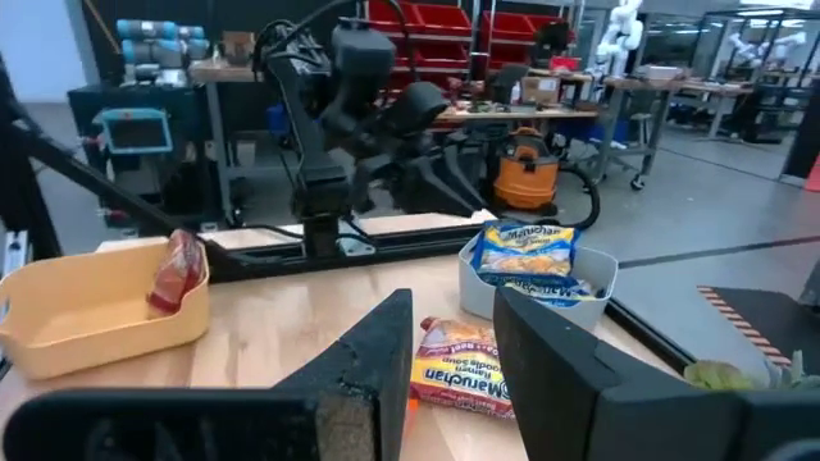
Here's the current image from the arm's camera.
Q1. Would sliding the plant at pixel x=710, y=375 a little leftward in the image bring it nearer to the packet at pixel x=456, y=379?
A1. yes

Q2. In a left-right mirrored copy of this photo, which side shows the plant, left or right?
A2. left

